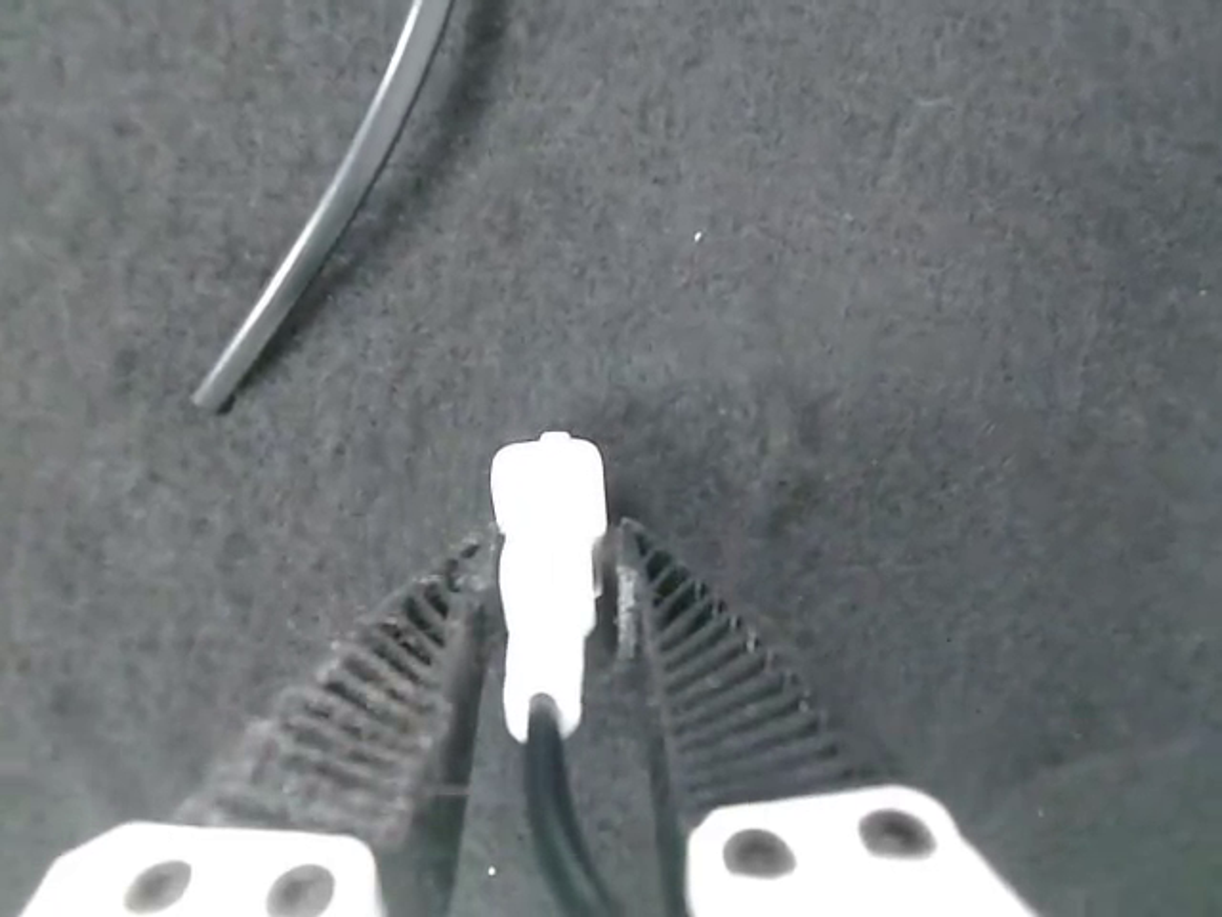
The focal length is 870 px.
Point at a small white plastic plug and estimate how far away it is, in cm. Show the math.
Location: (548, 554)
Edges: (545, 434), (562, 732)
Apparent span = √((562 − 545)² + (732 − 434)²) = 298 px
Real span ≈ 4.1 cm
Distance from the camera = focal length × real span ÷ apparent span = 870 × 4.1 ÷ 298 = 12.0 cm
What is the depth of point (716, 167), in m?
0.123
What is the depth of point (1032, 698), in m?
0.136
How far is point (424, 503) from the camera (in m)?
0.130
